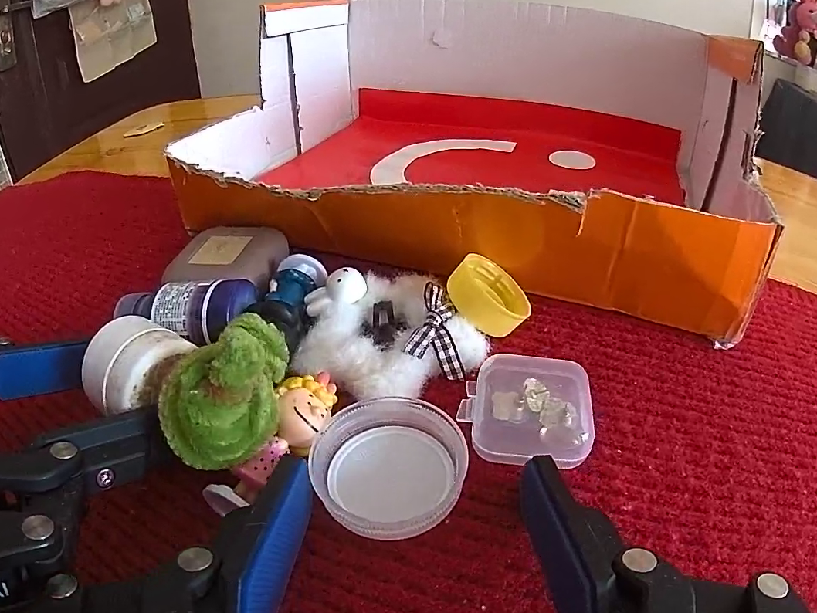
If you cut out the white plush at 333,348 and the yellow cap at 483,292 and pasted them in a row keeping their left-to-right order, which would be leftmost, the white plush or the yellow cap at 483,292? The white plush.
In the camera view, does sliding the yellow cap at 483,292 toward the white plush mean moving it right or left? Left.
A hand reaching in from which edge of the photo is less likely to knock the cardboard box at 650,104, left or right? Left.
